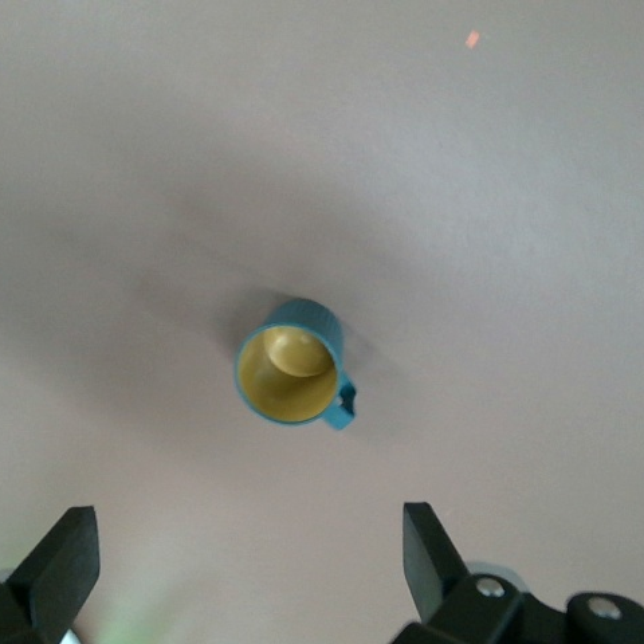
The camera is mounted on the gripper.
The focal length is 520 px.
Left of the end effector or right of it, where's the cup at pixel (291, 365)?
right

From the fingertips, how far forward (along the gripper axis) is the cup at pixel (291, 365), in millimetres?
317

